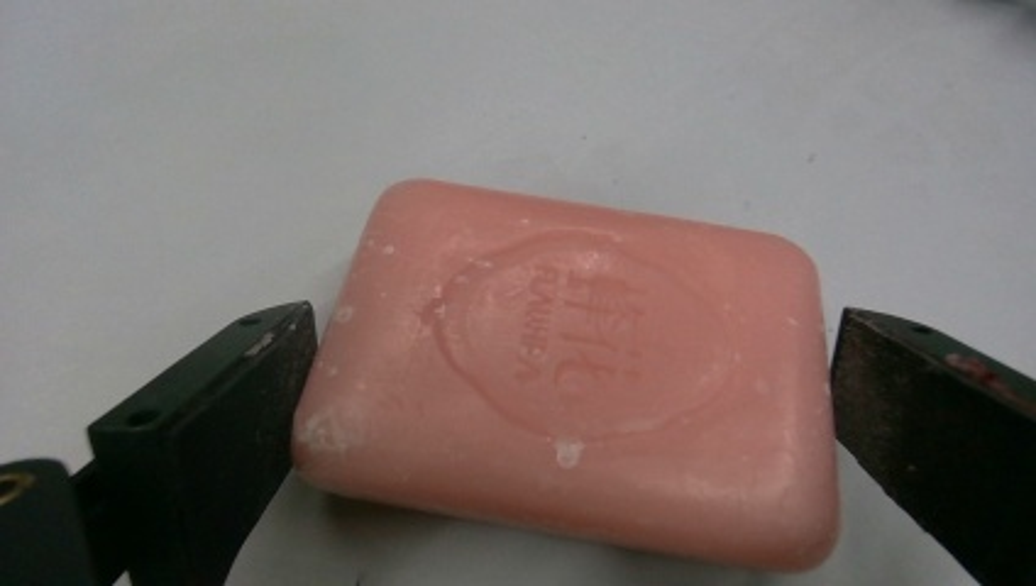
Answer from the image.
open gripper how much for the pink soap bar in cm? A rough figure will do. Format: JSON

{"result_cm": 5}

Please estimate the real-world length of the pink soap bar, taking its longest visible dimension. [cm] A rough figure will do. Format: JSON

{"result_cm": 8}

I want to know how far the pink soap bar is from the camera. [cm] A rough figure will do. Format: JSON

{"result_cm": 8}

